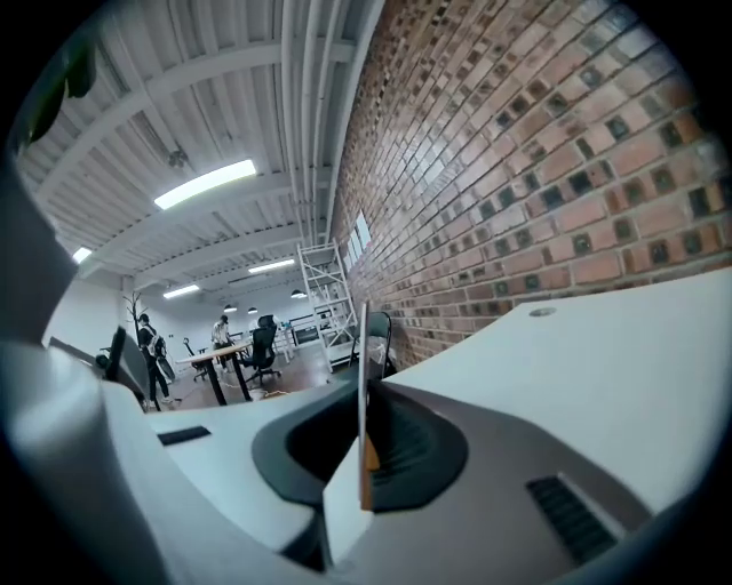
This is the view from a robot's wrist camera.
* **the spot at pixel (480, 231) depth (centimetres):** 47
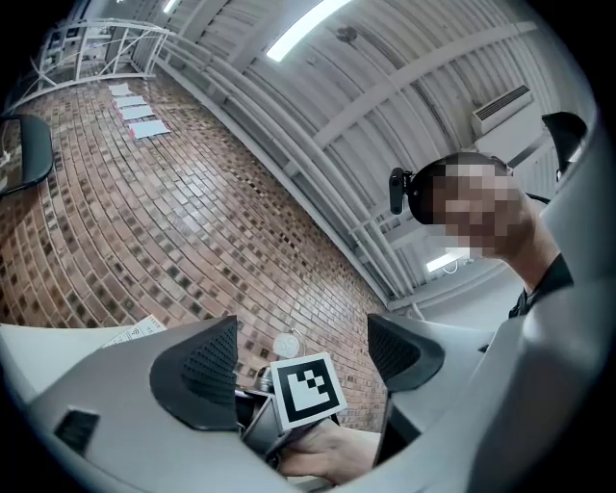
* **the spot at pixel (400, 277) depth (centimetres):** 210
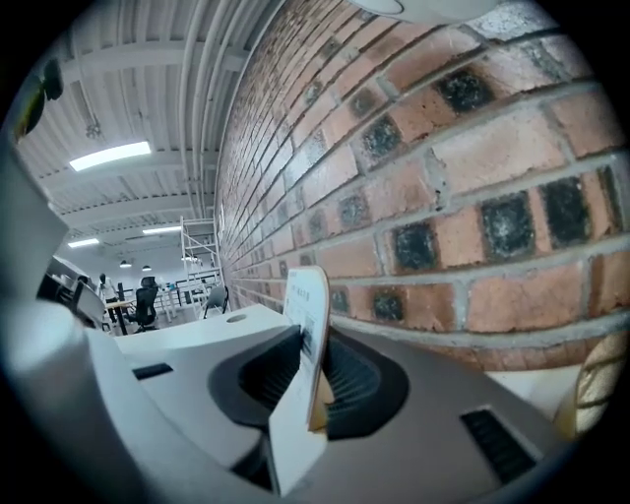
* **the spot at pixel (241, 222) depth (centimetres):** 68
